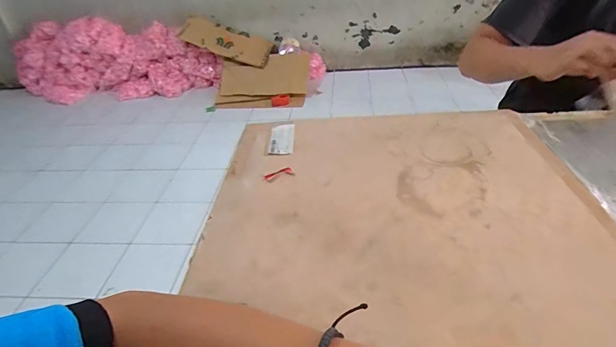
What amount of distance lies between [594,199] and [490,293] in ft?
0.68

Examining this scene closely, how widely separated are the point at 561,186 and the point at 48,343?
0.53 m

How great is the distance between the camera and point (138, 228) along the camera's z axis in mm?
1829

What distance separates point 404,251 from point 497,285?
89mm

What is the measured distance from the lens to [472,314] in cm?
31.3

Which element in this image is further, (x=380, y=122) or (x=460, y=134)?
(x=380, y=122)

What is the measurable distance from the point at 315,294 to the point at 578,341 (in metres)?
0.22

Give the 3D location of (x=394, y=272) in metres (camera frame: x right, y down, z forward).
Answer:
(0.085, 0.098, 0.360)

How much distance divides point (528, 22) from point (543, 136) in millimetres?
465

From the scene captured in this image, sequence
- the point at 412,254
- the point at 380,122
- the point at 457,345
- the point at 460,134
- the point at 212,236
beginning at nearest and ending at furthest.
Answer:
the point at 457,345 < the point at 412,254 < the point at 212,236 < the point at 460,134 < the point at 380,122

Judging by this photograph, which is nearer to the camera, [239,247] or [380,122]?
[239,247]

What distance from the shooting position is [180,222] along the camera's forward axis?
1878 millimetres

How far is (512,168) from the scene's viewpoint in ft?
1.58

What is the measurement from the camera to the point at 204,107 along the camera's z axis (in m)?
2.84

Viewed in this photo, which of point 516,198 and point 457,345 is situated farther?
point 516,198

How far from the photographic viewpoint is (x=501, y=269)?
350 millimetres

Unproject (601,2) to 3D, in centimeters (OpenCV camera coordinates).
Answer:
(66.5, -38.8, 82.0)

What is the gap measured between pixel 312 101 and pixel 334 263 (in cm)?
256.4

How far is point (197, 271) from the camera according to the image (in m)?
0.39

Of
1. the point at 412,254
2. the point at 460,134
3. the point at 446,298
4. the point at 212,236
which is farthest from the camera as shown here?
the point at 460,134

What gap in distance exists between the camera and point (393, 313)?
1.055 feet

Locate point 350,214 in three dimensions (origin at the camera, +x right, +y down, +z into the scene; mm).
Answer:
(51, 49, 434)

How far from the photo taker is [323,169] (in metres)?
0.51
